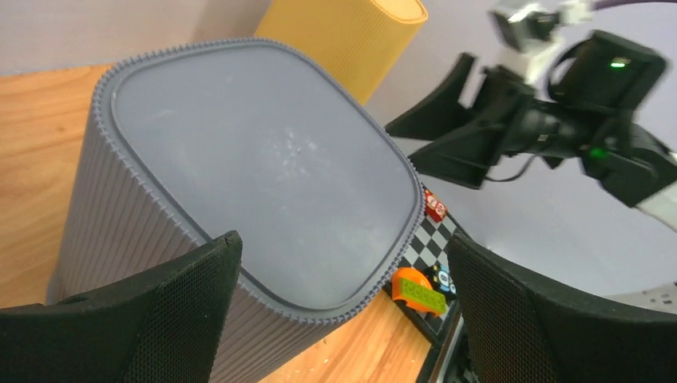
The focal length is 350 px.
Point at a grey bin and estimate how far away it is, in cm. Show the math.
Location: (233, 144)
Endpoints: (85, 134), (385, 280)
Size in pixels = √((385 − 85)² + (280 − 134)²) = 334 px
Actual size ≈ 18.2 cm
Depth = focal length × actual size ÷ size in pixels = 350 × 18.2 ÷ 334 = 19.1 cm
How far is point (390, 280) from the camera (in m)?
0.599
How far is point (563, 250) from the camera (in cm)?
77.6
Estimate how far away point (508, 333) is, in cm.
9.2
